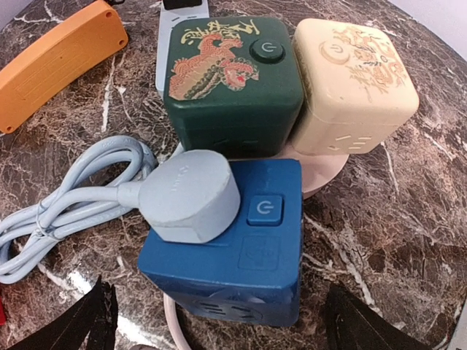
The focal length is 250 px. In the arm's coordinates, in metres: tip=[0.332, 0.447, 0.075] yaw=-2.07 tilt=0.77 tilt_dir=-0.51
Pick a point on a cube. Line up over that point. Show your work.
Cube: pixel (360, 94)
Spot straight below the gripper: (227, 302)
Error right in the picture ≈ 0.056 m
Error up in the picture ≈ 0.079 m
Picture right, in the arm's axes = (cos(yaw), sin(yaw)) = (cos(-2.07), sin(-2.07)) = (-0.479, -0.878)
Picture up, in the arm's axes = (-sin(yaw), cos(yaw)) = (0.878, -0.479)
Move = error right × picture right + error up × picture up = 0.056 × (-0.479, -0.878) + 0.079 × (0.878, -0.479) = (0.043, -0.087) m
Goal = tip + move = (0.332, 0.447) + (0.043, -0.087) = (0.375, 0.360) m
Distance to move = √(0.043² + (-0.087)²) = 0.097 m
Lined up before the move (within 0.02 m)? 0.097 ≥ 0.02, so no
